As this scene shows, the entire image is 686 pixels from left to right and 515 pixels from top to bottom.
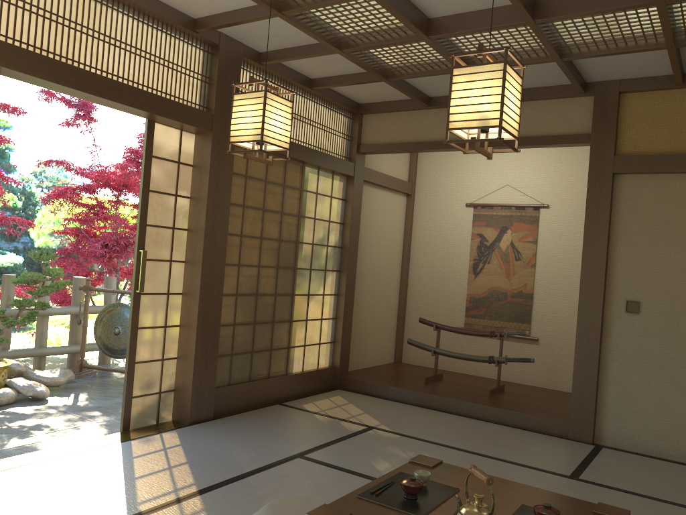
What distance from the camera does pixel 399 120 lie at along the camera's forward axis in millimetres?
6056

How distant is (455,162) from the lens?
7159 mm

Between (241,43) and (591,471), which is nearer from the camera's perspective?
(591,471)

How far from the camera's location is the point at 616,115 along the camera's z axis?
4.87 m

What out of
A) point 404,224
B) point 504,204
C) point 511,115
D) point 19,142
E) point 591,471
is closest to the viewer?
point 511,115

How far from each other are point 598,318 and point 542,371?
178 centimetres

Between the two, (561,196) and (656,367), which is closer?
(656,367)

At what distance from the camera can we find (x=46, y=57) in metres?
3.41

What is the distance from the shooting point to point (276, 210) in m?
5.35

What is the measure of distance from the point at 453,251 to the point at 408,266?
62 centimetres

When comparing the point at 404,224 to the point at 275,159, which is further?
the point at 404,224

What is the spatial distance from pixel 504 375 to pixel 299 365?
96.3 inches

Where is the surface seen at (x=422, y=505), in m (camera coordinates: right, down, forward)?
(0.33, 1.01, 2.44)

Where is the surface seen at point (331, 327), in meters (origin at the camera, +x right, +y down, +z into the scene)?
(-0.12, 0.73, 6.22)

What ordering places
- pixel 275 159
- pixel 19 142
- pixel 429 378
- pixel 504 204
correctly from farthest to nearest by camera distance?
pixel 19 142
pixel 504 204
pixel 429 378
pixel 275 159

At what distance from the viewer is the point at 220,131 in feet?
15.0

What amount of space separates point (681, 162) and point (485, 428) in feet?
8.69

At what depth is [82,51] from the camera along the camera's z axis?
12.1 ft

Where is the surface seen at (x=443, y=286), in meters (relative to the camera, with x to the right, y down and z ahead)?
(1.21, 0.35, 7.16)

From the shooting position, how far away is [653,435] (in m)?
4.68

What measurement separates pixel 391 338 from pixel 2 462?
4626 mm

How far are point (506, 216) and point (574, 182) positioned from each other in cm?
81

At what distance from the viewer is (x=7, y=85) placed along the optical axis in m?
9.30
